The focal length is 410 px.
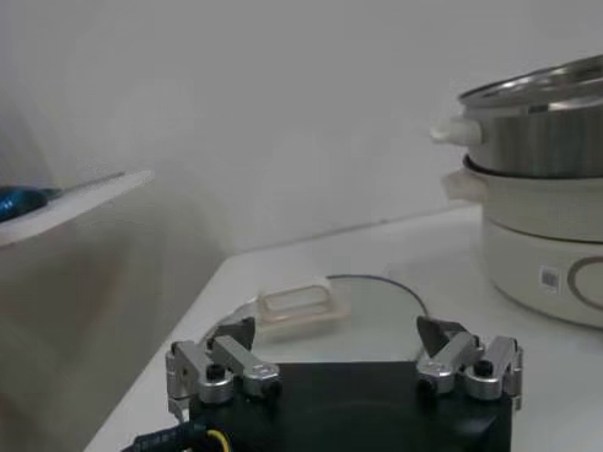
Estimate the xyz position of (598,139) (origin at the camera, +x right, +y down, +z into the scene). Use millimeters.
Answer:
(220, -64, 292)

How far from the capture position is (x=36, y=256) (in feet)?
2.992

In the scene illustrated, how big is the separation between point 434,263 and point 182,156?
20.14 inches

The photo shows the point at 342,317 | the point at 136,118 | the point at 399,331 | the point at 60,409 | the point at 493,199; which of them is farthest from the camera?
the point at 60,409

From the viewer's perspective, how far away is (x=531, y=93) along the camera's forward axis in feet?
1.043

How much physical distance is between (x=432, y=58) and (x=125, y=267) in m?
0.740

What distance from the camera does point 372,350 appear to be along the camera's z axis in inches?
16.25

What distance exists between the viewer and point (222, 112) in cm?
75.7

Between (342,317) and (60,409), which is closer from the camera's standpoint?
(342,317)

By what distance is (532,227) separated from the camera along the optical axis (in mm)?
362

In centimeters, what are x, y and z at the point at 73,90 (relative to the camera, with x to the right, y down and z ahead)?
(-43.6, -25.8, 78.4)

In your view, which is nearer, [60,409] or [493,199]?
[493,199]

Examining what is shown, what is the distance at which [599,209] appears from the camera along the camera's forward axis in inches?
12.19

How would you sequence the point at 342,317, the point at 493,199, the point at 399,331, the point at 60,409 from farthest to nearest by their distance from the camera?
the point at 60,409
the point at 342,317
the point at 399,331
the point at 493,199

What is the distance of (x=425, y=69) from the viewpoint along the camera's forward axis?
687 mm

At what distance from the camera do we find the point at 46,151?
831mm

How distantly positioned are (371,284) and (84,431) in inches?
37.80

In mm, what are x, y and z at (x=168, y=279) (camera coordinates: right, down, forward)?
(-287, 116, 885)

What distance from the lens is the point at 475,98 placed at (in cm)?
37.6

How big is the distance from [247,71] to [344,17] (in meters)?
0.190

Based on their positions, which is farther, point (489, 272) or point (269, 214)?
point (269, 214)

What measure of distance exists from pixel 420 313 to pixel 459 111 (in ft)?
1.356

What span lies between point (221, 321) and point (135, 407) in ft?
0.545
